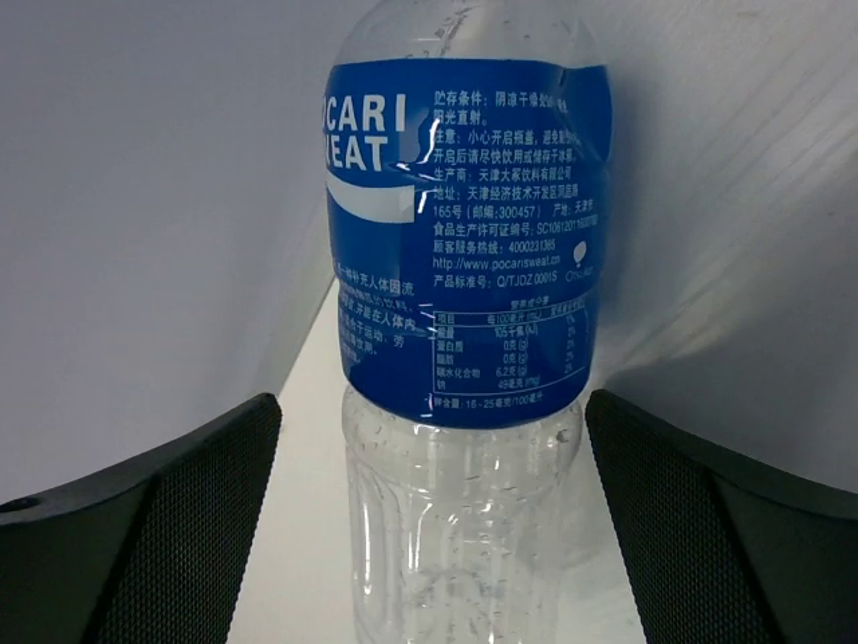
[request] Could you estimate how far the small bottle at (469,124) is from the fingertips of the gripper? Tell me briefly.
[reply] 8.1 cm from the fingertips.
